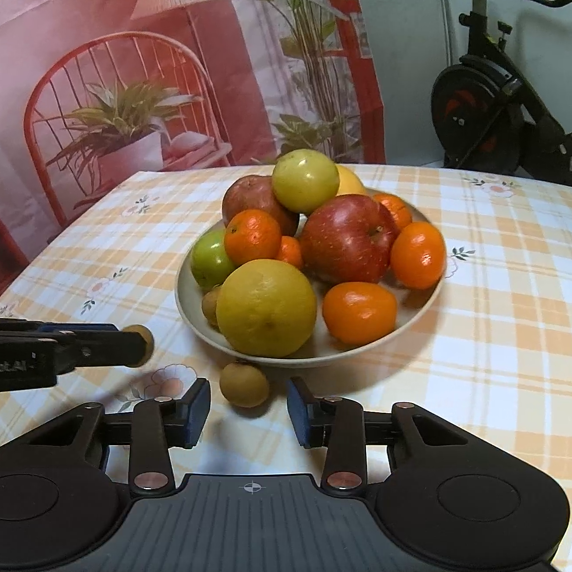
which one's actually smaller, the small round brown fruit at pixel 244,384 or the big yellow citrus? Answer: The small round brown fruit
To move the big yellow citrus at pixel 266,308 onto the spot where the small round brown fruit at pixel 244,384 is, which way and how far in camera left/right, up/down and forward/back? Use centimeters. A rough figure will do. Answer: 1 cm left, then 4 cm down, then 0 cm forward
